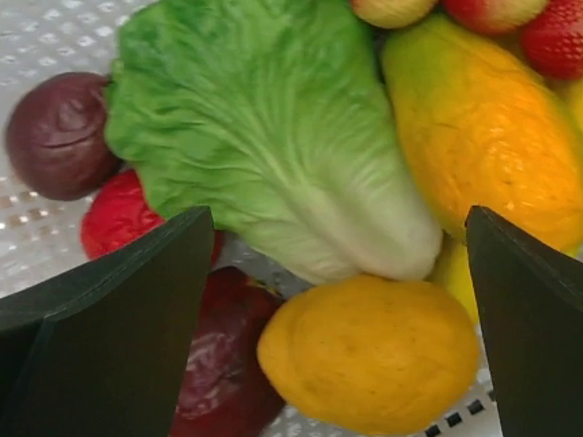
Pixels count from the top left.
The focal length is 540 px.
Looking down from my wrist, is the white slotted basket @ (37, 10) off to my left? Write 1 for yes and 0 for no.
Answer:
1
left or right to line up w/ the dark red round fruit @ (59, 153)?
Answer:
From what I can see, left.
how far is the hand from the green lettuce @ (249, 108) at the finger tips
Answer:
7.6 cm in a straight line.
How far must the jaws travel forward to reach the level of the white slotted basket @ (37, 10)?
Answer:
Around 10.6 cm to go.
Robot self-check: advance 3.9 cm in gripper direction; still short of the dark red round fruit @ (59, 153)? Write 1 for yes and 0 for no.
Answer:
1
